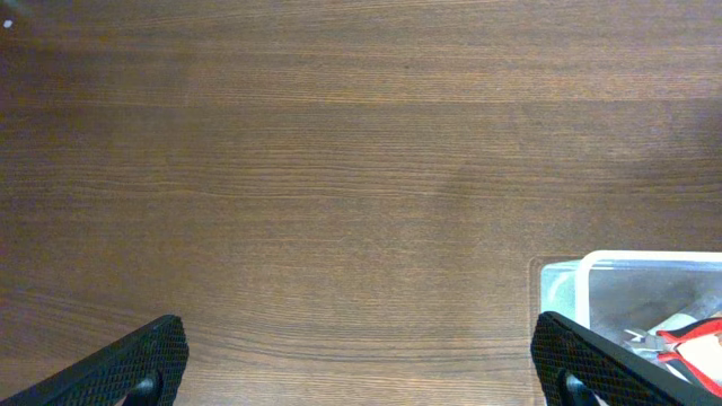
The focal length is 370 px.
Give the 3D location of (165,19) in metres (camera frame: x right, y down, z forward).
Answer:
(-0.239, -0.223, 0.438)

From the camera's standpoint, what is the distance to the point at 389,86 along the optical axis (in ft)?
1.327

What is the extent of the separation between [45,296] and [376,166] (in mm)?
384

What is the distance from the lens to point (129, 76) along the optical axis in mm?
430

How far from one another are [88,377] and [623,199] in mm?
437

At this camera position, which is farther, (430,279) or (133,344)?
(430,279)

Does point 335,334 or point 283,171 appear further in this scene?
point 283,171

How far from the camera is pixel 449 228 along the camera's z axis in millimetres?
375

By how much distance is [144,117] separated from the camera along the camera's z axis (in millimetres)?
419

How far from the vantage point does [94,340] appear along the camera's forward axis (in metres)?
0.380

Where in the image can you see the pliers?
(684,337)

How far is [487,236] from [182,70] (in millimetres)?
391

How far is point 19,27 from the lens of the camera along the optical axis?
1.480 ft

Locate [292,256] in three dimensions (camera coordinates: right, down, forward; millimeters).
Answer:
(-72, 54, 381)

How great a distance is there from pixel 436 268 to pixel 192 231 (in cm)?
26.0

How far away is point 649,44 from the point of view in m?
0.392

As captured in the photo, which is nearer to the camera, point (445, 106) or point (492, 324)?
point (492, 324)

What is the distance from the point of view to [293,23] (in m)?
0.425
